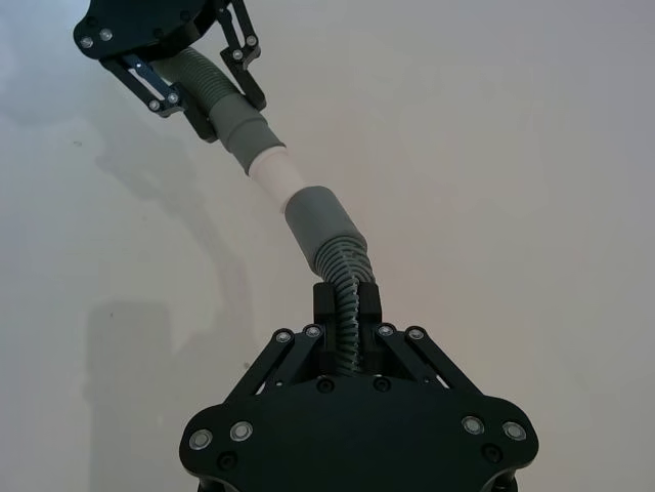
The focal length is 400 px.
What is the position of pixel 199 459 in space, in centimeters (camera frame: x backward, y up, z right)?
(-9.7, -5.2, -3.2)

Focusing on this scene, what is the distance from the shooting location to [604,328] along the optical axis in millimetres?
381

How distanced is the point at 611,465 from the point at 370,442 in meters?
0.38

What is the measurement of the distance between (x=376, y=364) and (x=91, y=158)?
324 mm

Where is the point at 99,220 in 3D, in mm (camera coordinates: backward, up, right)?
(-321, 20, -185)

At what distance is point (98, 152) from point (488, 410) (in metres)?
0.37

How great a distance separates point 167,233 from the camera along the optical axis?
0.34 meters

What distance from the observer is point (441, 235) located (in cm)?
42.5

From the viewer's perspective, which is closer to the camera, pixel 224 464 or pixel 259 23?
pixel 224 464

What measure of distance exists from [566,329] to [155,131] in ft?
1.46

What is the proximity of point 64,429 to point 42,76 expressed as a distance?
31.7 centimetres

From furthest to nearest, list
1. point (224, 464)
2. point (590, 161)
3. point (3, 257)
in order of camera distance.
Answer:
1. point (590, 161)
2. point (3, 257)
3. point (224, 464)

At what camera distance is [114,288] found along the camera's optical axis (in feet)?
0.97

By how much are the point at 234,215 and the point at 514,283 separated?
0.942 ft

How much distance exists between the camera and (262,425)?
0.11 m

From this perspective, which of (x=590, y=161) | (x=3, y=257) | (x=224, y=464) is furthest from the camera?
(x=590, y=161)

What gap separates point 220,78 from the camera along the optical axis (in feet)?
0.70

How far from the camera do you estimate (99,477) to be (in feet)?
0.78

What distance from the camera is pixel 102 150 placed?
1.174ft

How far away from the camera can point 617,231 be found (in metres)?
0.42

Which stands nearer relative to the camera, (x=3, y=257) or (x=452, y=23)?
(x=3, y=257)

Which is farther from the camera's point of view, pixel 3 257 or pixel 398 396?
pixel 3 257

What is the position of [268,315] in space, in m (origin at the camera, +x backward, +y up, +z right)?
(-0.357, -0.061, -0.054)
